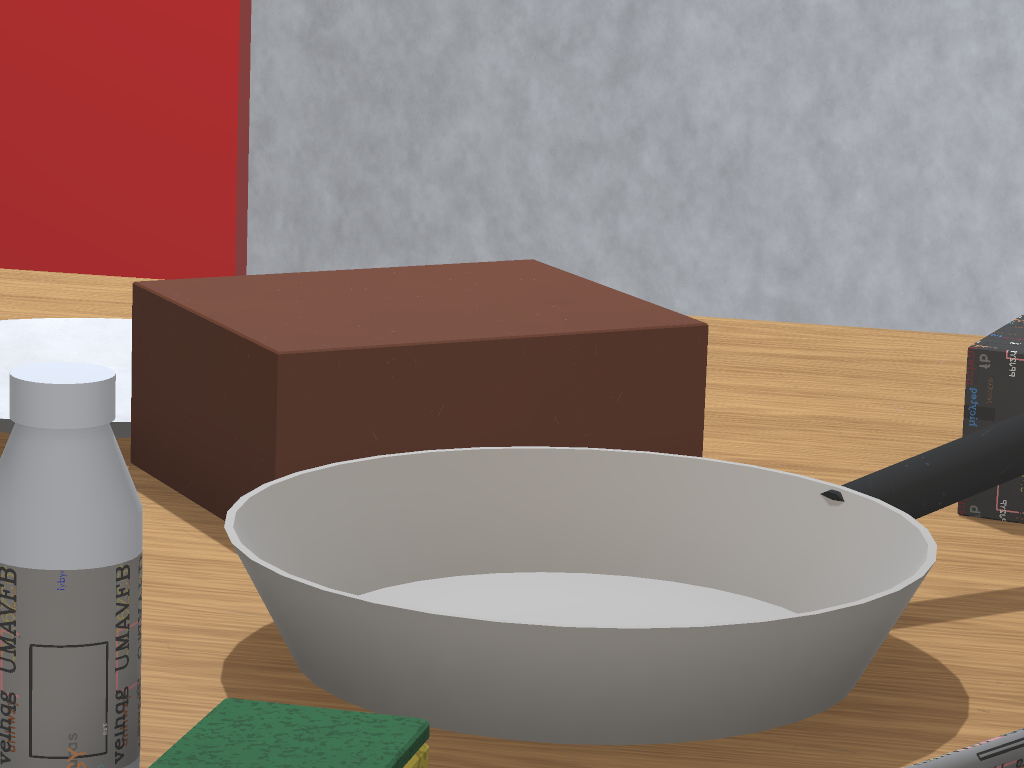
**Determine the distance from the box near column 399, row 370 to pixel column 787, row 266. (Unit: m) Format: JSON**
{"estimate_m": 3.47}

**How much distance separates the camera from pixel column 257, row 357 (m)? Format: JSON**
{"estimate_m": 1.28}

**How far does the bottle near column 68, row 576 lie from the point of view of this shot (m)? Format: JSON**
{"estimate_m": 0.96}

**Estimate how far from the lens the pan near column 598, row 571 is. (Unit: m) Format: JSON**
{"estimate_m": 1.25}

